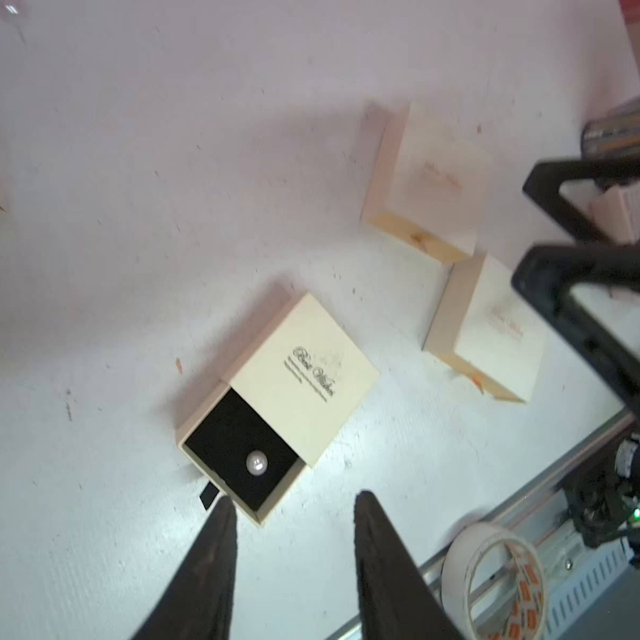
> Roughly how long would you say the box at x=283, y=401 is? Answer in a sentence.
Physically, the box at x=283, y=401 is about 125 mm in length.
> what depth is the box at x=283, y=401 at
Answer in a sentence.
The camera is separated from the box at x=283, y=401 by 232 mm.
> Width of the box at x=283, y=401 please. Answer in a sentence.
In reality, the box at x=283, y=401 is 81 mm wide.
